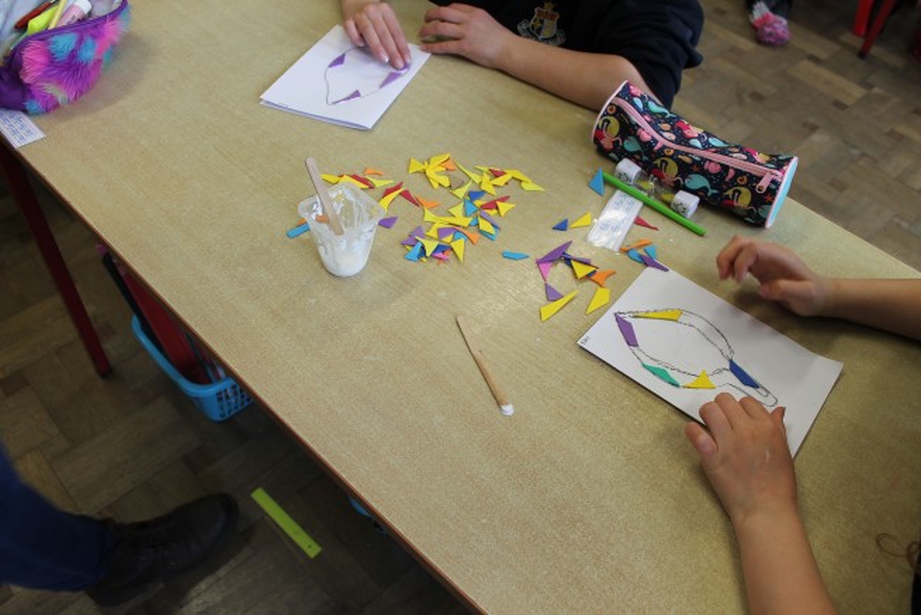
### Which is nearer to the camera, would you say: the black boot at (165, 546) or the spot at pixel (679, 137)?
Looks like the spot at pixel (679, 137).

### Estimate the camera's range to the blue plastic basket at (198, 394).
The camera is 135.7cm from the blue plastic basket at (198, 394).

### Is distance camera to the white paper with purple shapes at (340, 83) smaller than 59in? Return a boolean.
true

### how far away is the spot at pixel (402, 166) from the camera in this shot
Maybe 110.2cm.

